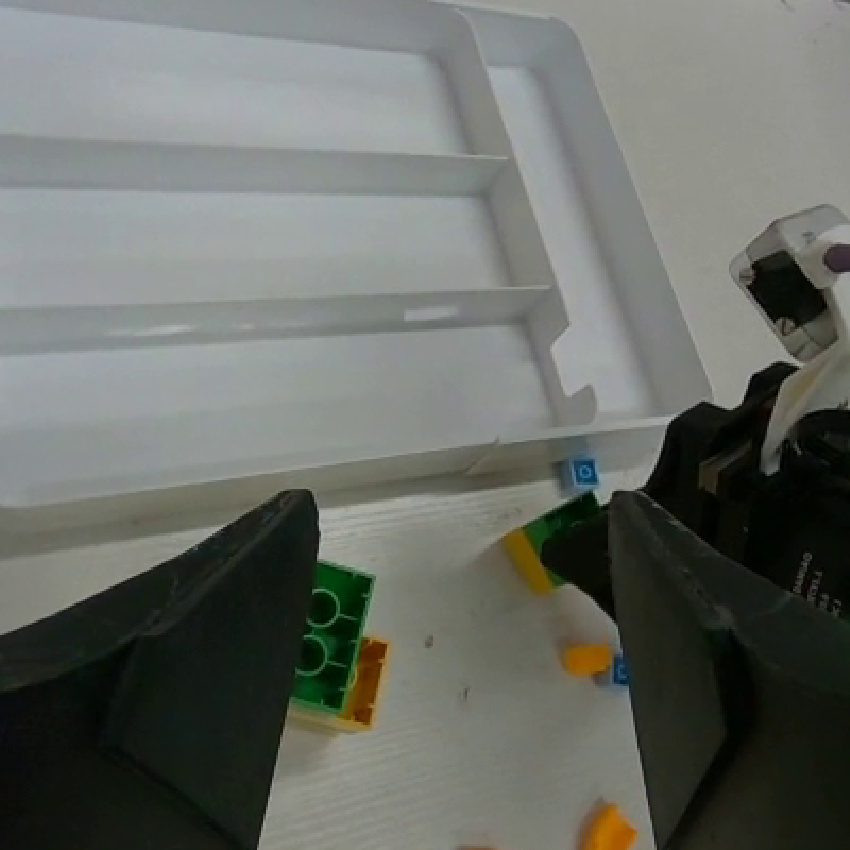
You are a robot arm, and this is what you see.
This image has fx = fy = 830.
Input: Would pushing the orange curved lego located at (608, 840) away from the green brick located at (343, 591) send it rightward in this image?
Output: Yes.
Input: In a y-up frame laid over the photo, is the y component of the offset vector from the orange curved lego located at (608, 840) toward the green brick located at (343, 591) positive or negative?
Output: Positive.
Input: If you widened the canvas to add room next to the green brick located at (343, 591) on the side away from the orange curved lego located at (608, 840), which edge would you extend, right or left?
Output: Left.
Input: Tearing strips off a print of this image starting at its top, which of the orange curved lego located at (608, 840) or the green brick located at (343, 591) is torn away first?
Output: The green brick.
